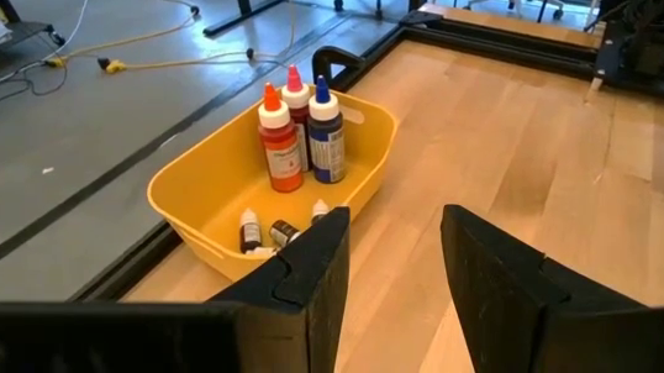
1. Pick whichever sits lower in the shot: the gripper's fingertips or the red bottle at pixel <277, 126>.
In the shot, the gripper's fingertips appear lower than the red bottle at pixel <277, 126>.
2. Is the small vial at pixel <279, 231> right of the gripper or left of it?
Left.
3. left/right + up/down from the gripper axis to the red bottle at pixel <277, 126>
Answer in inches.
The sideways and vertical offset from the gripper's axis to the red bottle at pixel <277, 126> is 3.6 inches left and 1.9 inches down.
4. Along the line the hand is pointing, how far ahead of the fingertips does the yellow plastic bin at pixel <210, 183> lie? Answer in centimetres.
25.2 centimetres forward.
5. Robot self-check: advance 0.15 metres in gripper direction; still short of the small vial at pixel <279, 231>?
Yes
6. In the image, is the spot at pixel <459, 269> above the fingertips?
No.
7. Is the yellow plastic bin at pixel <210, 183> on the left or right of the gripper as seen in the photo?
Left, as far as I can tell.
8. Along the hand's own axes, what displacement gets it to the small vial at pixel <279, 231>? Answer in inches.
It's 3.4 inches left, 5.3 inches down and 8.6 inches forward.
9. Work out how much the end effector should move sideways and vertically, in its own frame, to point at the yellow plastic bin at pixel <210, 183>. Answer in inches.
It's 6.2 inches left and 4.0 inches down.
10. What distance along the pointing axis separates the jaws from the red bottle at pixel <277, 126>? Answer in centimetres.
Still 26.1 centimetres.
